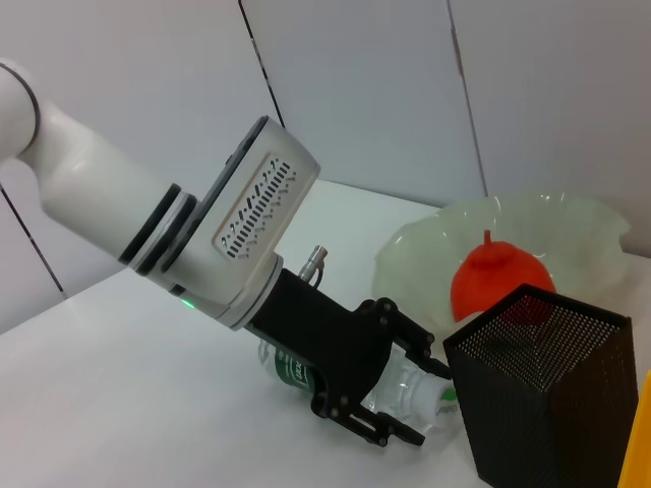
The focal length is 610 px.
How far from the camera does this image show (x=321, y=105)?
876 mm

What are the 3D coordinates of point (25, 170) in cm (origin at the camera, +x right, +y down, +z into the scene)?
(-40.2, -9.9, 81.6)

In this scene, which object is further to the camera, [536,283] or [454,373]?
[536,283]

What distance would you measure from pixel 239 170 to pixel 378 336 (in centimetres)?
14.4

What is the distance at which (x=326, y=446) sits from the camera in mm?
468

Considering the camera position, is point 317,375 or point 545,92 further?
point 545,92

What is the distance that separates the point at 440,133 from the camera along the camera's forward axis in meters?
0.703

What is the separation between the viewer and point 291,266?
0.749 m

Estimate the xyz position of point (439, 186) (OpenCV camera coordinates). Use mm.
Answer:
(132, -72, 754)

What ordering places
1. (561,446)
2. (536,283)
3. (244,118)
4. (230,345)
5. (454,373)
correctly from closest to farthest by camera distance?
(561,446), (454,373), (536,283), (230,345), (244,118)

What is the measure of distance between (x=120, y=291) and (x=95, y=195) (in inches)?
20.65

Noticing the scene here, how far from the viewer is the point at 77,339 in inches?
29.30

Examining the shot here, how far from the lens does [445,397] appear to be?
42.8 centimetres

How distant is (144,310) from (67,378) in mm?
123

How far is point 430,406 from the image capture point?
424 millimetres

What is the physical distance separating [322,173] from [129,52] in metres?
0.327

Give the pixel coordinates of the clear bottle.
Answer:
(409, 389)

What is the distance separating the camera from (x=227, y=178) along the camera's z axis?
0.350 m
